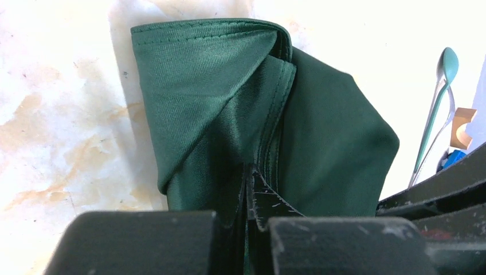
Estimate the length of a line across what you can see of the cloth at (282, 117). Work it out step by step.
Real size ~ 11.1 cm
Opposite edges: (147, 117), (380, 117)
Apparent size = 380 - 147 = 233 px
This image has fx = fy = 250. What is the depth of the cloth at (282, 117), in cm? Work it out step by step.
Distance from the camera = focal length * real size / apparent size = 250 * 11.1 / 233 = 11.9 cm
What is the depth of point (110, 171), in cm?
11.0
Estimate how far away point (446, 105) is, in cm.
37.2
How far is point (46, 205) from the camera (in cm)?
9.8
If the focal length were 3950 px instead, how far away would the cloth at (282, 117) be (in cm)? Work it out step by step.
Distance from the camera = focal length * real size / apparent size = 3950 * 11.1 / 233 = 188.2 cm
